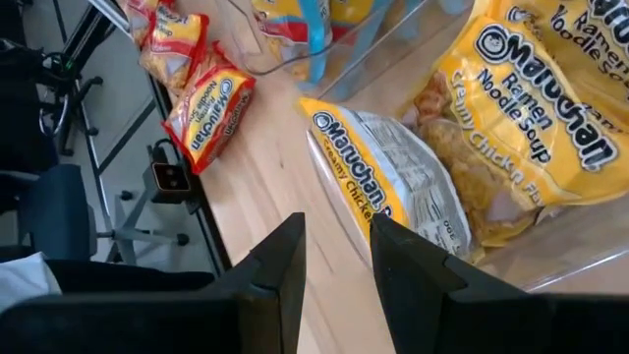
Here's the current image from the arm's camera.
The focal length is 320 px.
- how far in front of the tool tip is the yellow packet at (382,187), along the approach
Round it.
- 7 cm
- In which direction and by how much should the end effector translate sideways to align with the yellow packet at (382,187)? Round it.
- right: 3 cm
